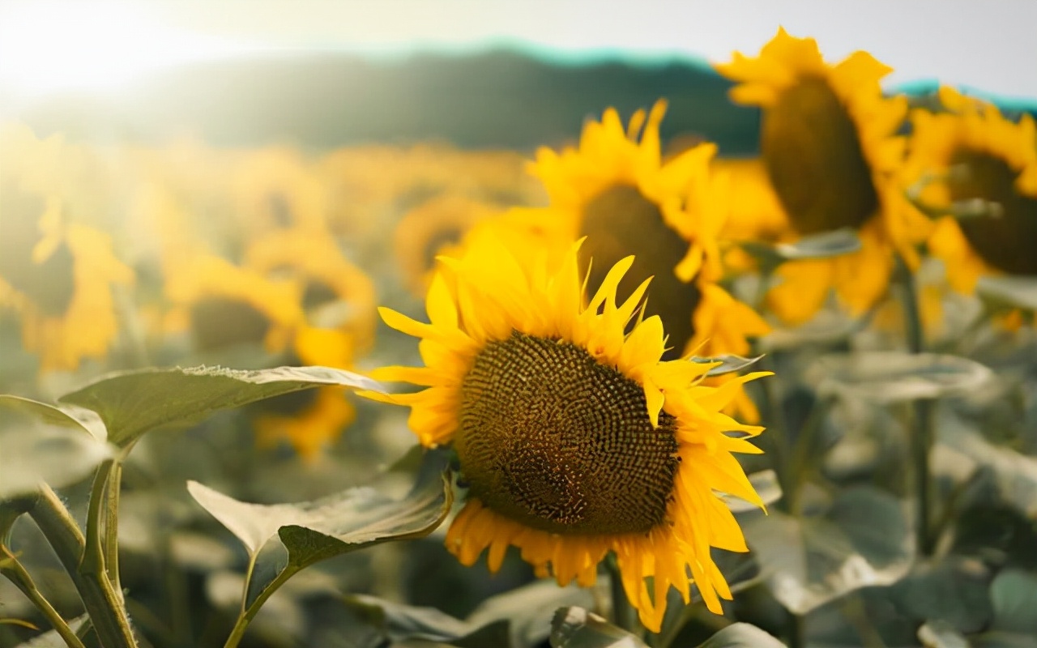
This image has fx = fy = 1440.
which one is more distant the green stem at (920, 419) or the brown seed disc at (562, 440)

The green stem is deeper.

